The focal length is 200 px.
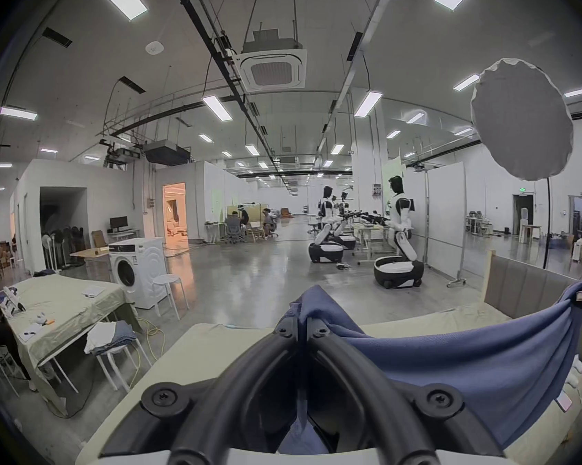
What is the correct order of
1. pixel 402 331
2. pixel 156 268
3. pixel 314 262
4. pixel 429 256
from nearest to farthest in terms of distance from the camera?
pixel 402 331, pixel 156 268, pixel 429 256, pixel 314 262

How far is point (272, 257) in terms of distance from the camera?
4.770 meters

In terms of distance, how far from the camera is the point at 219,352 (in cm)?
79.2

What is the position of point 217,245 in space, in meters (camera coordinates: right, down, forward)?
(-2.639, 0.445, 6.745)

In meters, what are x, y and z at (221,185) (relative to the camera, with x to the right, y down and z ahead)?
(-3.030, -2.050, 8.093)

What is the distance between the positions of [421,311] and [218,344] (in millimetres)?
2032

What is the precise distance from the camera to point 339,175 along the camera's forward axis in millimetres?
8236

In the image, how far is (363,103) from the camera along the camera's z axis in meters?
3.482

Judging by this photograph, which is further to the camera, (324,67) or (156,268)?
(324,67)

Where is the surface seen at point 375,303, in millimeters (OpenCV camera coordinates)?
(1005, 855, 2096)

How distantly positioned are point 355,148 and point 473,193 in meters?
7.867

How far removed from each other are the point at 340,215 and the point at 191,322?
3173 millimetres

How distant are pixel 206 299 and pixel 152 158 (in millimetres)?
5790

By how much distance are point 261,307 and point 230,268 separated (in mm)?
1996

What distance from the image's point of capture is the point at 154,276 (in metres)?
2.117

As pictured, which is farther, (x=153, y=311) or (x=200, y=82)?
(x=200, y=82)

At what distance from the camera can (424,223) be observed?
3082mm

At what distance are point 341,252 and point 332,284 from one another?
1.172 meters

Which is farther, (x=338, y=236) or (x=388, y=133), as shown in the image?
(x=388, y=133)

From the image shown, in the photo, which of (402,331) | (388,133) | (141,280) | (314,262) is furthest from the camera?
(388,133)

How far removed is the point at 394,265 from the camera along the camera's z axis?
7.974 ft

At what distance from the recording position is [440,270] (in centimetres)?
259.2

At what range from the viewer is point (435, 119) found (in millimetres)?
5756
